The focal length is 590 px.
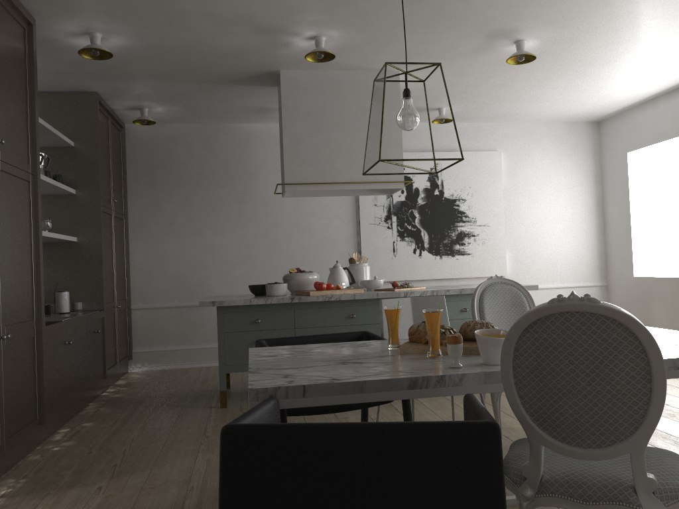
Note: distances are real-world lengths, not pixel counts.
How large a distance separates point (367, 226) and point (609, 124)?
2821 millimetres

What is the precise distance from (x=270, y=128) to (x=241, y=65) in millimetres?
1701

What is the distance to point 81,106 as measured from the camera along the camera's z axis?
15.1 ft

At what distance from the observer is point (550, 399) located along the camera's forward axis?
1.40 meters

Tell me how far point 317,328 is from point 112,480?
173cm

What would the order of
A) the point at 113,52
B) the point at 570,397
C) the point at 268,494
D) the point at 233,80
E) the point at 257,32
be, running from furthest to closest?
the point at 233,80, the point at 113,52, the point at 257,32, the point at 570,397, the point at 268,494

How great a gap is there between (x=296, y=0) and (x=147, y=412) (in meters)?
2.73

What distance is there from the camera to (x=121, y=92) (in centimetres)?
469

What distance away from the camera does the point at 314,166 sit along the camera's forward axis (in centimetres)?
434

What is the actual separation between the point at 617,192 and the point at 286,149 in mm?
3780

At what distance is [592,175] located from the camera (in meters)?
6.39

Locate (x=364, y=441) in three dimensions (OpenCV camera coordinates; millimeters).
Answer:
(50, 373, 1171)

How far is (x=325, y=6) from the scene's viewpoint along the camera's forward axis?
3306 millimetres

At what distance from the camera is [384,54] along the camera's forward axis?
409cm

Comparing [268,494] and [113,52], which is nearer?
[268,494]

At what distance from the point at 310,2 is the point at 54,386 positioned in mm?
2634

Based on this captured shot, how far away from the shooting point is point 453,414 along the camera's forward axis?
3045 millimetres

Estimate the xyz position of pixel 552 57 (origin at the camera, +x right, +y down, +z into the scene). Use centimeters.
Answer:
(156, -144, 429)

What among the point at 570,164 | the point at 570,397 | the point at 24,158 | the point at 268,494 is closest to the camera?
the point at 268,494

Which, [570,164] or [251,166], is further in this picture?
[570,164]

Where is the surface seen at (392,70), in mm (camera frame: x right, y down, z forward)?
(403, -1388, 4435)

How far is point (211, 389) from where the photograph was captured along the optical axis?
15.0 feet

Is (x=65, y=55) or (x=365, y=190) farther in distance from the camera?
(x=365, y=190)
